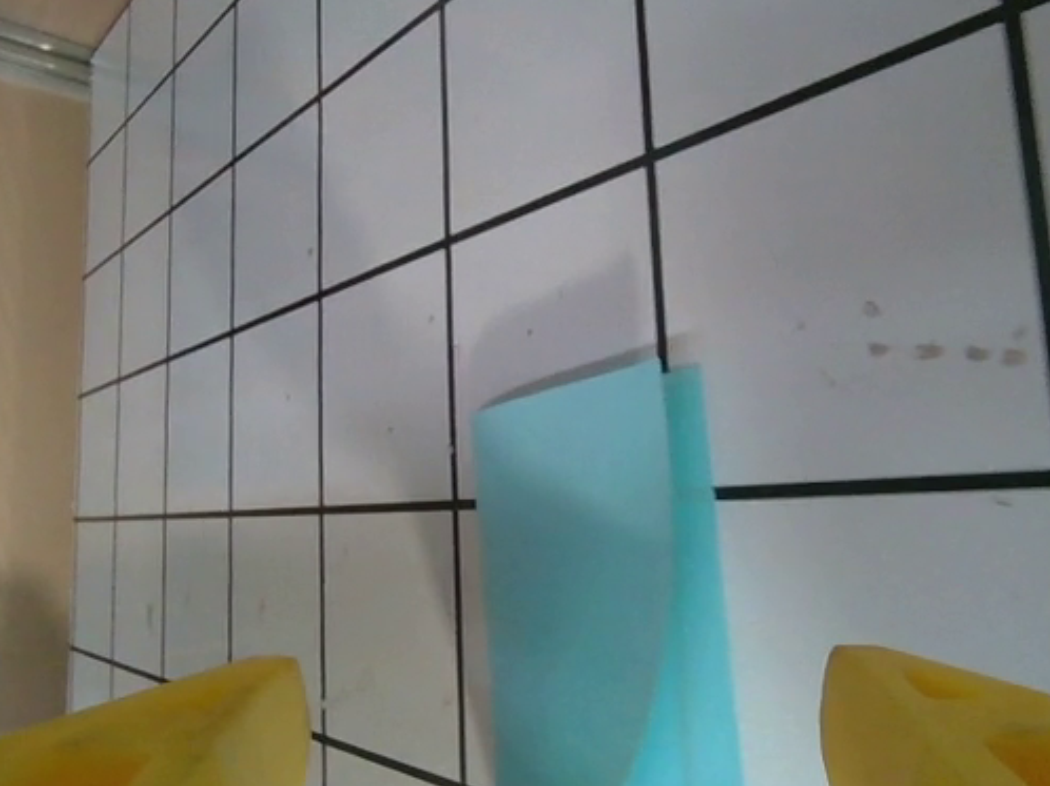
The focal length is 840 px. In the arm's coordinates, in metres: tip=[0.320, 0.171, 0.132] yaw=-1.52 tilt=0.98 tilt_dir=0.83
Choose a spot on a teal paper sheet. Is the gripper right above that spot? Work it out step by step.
Teal paper sheet: pixel (618, 780)
Going straight down, the gripper lands at: (977, 613)
Error right in the picture ≈ -0.105 m
Error up in the picture ≈ -0.052 m
Picture right, in the arm's axes = (cos(yaw), sin(yaw)) = (cos(-1.52), sin(-1.52)) = (0.051, -0.999)
Picture up, in the arm's axes = (-sin(yaw), cos(yaw)) = (0.999, 0.051)
Move = error right × picture right + error up × picture up = -0.105 × (0.051, -0.999) + (-0.052) × (0.999, 0.051) = (-0.057, 0.102) m
New position = tip + move = (0.320, 0.171) + (-0.057, 0.102) = (0.263, 0.273) m
Distance to move = √((-0.057)² + 0.102²) = 0.117 m
Lined up (within 0.02 m)? 0.117 ≥ 0.02, so no
